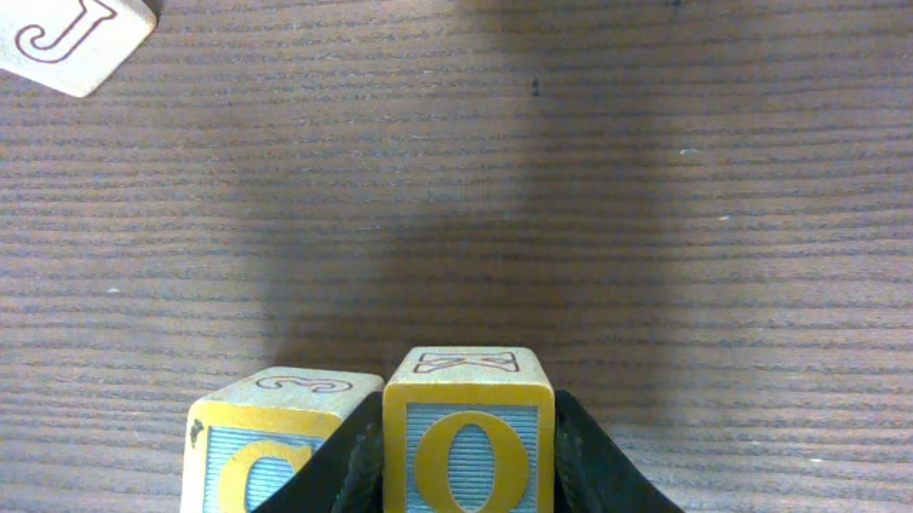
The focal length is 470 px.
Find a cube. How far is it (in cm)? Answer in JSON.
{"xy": [467, 394], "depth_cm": 7.8}
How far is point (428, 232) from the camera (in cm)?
11.0
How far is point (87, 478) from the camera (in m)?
0.12
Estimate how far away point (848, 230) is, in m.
0.10
